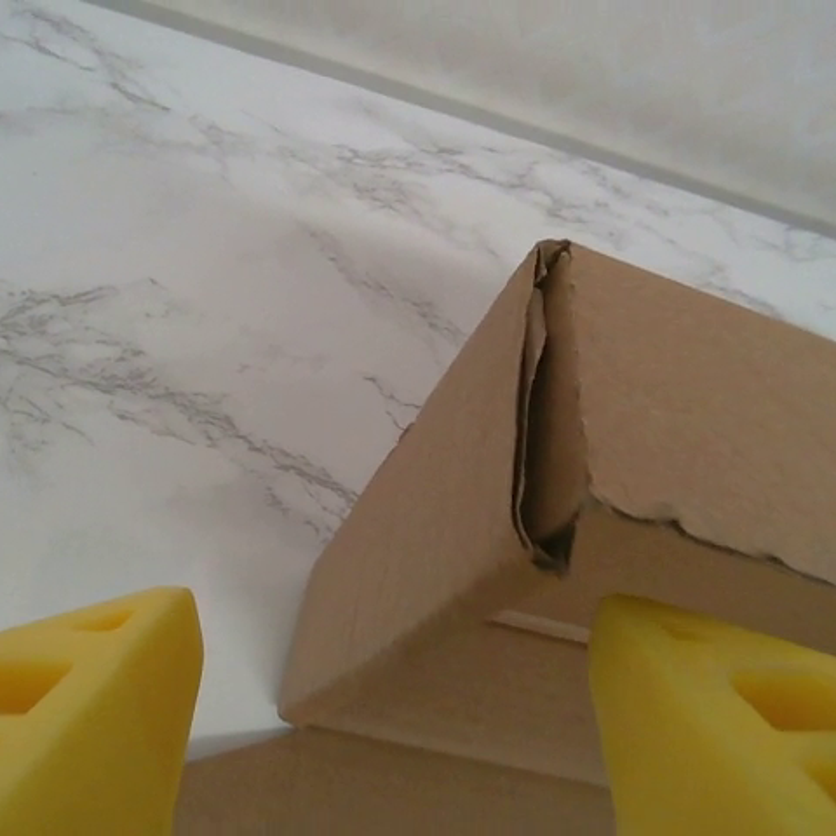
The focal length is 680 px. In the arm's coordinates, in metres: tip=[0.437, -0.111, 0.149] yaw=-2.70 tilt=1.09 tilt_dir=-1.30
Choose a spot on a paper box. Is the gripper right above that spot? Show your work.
Paper box: pixel (429, 505)
Spot straight below the gripper: (263, 732)
Error right in the image ~ 0.011 m
Error up in the image ~ 0.027 m
Image right, in the arm's axes = (cos(yaw), sin(yaw)) = (cos(-2.70), sin(-2.70)) = (-0.904, -0.427)
Image up, in the arm's axes = (-sin(yaw), cos(yaw)) = (0.427, -0.904)
Move = error right * image right + error up * image up = 0.011 * (-0.904, -0.427) + 0.027 * (0.427, -0.904) = (0.002, -0.029) m
New position = tip + move = (0.437, -0.111) + (0.002, -0.029) = (0.439, -0.140) m
Length of the move = sqrt(0.002**2 + (-0.029)**2) = 0.029 m
Lined up (within 0.02 m)? 0.029 >= 0.02, so no
